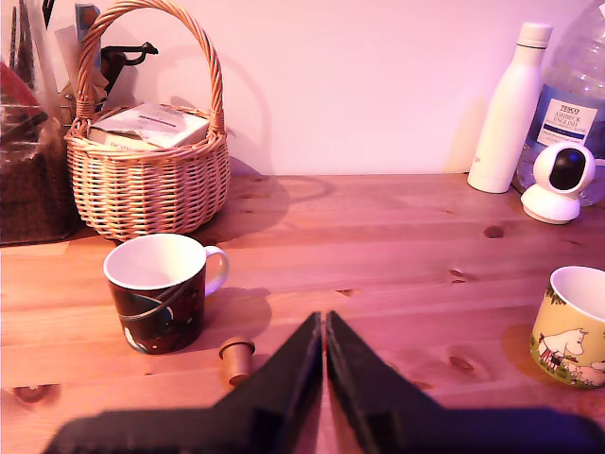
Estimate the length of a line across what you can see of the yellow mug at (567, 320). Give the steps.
Real size ≈ 10.2 cm
Opposite edges: (567, 266), (567, 384)
Size in pixels = 384 - 266 = 118 px
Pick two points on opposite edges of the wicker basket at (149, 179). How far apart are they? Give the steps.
Real size ≈ 15.7 cm
Opposite edges: (73, 125), (222, 111)
Size in pixels = √((222 - 73)² + (125 - 111)²) = 150 px
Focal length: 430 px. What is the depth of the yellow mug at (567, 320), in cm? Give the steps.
Distance = focal length × real size / size in pixels = 430 × 10.2 / 118 = 37.2 cm
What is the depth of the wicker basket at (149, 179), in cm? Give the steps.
Distance = focal length × real size / size in pixels = 430 × 15.7 / 150 = 45.0 cm
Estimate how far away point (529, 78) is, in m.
0.607
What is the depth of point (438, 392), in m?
0.356
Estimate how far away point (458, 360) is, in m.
0.388
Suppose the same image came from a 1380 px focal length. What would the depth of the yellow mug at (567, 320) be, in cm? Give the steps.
Distance = focal length × real size / size in pixels = 1380 × 10.2 / 118 = 119.3 cm
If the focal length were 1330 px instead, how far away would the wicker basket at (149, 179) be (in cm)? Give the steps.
Distance = focal length × real size / size in pixels = 1330 × 15.7 / 150 = 139.2 cm
